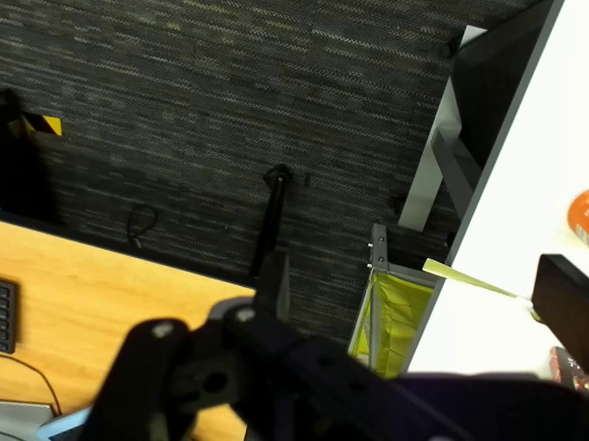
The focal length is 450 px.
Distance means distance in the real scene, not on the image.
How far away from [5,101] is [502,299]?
4.670 ft

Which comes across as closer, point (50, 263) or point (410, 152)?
point (50, 263)

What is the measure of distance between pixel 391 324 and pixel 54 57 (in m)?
1.164

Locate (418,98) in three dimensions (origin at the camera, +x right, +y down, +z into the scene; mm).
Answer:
(330, -325, 1171)

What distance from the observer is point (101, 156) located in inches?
55.88

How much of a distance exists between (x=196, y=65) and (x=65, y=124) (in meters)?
0.456

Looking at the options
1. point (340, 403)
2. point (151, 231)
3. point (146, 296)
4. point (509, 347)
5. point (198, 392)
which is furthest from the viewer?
point (151, 231)

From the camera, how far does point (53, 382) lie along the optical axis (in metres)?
0.787

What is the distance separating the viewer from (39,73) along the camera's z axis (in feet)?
4.403

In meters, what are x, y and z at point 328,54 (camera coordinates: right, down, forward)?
(0.090, -0.435, 1.177)

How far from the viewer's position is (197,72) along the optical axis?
4.130ft

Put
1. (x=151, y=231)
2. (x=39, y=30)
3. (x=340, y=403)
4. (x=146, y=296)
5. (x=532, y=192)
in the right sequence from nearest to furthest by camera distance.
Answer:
(x=340, y=403), (x=532, y=192), (x=146, y=296), (x=39, y=30), (x=151, y=231)

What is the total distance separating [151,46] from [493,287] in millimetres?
1106

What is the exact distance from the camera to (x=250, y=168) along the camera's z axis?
135.2 centimetres

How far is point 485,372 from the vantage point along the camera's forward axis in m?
0.577

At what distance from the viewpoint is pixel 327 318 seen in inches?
59.31

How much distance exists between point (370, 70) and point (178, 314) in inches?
32.07

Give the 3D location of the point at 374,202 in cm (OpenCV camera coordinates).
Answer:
(23.6, -5.3, 131.0)

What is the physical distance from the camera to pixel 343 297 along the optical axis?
1463 mm

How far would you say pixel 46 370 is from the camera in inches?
30.63

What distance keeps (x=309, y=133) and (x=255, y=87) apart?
192mm

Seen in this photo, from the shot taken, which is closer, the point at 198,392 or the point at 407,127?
the point at 198,392
